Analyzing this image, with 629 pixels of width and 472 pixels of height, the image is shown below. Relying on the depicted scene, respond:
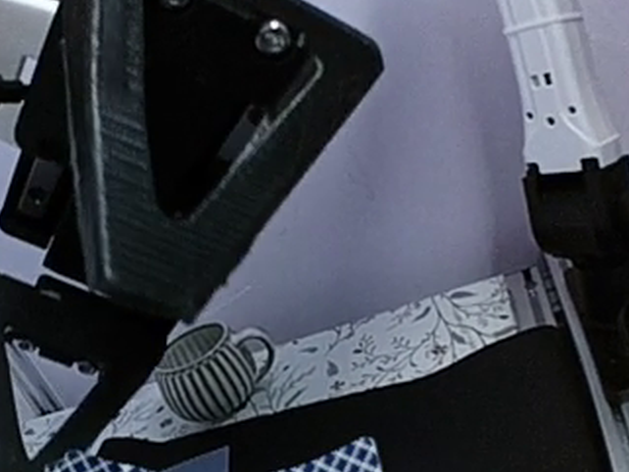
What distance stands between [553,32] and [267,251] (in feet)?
1.518

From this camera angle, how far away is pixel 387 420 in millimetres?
545

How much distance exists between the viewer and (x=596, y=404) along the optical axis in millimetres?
450

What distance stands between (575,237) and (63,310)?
379 mm

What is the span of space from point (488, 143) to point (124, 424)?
1.715ft

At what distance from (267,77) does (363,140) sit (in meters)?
0.599

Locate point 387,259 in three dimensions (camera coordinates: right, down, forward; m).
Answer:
(0.084, 0.027, 0.777)

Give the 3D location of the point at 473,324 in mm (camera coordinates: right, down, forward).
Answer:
(154, 82, 629)

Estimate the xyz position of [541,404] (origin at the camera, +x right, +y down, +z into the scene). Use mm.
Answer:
(173, 121, 471)

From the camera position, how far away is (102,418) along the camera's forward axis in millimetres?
177

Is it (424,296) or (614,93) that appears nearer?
(614,93)

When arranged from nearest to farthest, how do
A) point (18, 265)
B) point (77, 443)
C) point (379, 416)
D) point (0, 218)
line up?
point (77, 443) < point (0, 218) < point (379, 416) < point (18, 265)

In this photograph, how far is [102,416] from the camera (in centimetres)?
17.8

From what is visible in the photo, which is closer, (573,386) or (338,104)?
(338,104)

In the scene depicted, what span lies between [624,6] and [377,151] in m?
0.315

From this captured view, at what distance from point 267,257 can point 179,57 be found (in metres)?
0.679

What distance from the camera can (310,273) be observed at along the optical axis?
2.628ft

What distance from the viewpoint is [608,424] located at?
1.402ft

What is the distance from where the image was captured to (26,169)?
187mm

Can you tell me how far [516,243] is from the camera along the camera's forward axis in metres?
0.742

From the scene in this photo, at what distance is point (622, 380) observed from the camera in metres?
0.449

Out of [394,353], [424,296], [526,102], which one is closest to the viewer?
[526,102]

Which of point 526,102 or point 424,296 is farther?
point 424,296
